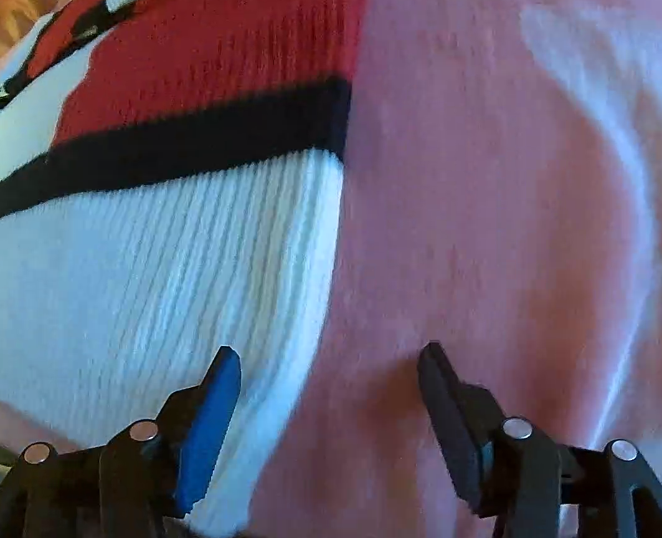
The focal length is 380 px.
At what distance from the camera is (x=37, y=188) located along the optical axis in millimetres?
212

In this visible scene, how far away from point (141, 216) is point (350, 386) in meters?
0.12

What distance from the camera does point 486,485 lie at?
66 millimetres

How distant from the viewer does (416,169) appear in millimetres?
140

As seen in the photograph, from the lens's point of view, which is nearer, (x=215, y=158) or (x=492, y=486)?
(x=492, y=486)

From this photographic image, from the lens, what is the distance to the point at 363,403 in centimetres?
12.0

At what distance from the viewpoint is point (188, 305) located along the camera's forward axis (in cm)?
14.4

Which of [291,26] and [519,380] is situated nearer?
[519,380]

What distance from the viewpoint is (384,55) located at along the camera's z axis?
16.4 cm

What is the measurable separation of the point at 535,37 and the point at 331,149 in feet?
0.39

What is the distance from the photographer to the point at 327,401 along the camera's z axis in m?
0.12

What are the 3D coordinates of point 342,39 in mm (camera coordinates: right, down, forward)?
(6, -107, 158)

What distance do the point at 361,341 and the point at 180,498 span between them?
7.8cm

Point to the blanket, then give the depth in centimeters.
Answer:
(545, 189), 12.3 centimeters

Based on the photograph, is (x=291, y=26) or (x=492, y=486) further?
(x=291, y=26)

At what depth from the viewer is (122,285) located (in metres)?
0.16

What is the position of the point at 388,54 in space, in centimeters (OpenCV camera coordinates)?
(2.8, -10.3, 16.3)
